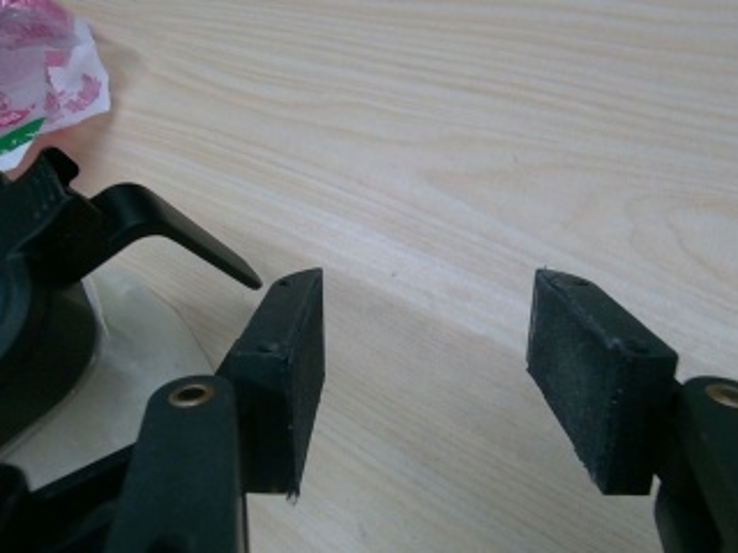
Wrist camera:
[request] Give the depth of the spot at pixel x=520, y=425 relative to the camera. A rough figure will do. Answer in a sentence.
[reply] The range from the camera to the spot at pixel x=520, y=425 is 15 centimetres.
[request] Checking: how far is the spot at pixel x=605, y=510 from my camera right now? A rough figure will do. Answer in a sentence.
[reply] Looking through the camera, the spot at pixel x=605, y=510 is about 13 centimetres away.
[request] distance camera the spot at pixel x=723, y=109
A rough figure will do. Answer in a sentence.
[reply] Looking through the camera, the spot at pixel x=723, y=109 is about 18 centimetres away.
[request] Who is nearer to the camera, the spot at pixel x=259, y=164 or the spot at pixel x=291, y=344? Answer in a sentence.
[reply] Of the spot at pixel x=259, y=164 and the spot at pixel x=291, y=344, the one in front from the camera's view is the spot at pixel x=291, y=344.
[request] What is the depth value of the spot at pixel x=367, y=125? A rough figure will do. Answer in a sentence.
[reply] The camera sees the spot at pixel x=367, y=125 at a depth of 23 centimetres.
[request] Estimate the distance from the camera to the spot at pixel x=303, y=51. A rough figure will do. Answer in a sentence.
[reply] In camera coordinates, the spot at pixel x=303, y=51 has a depth of 27 centimetres.
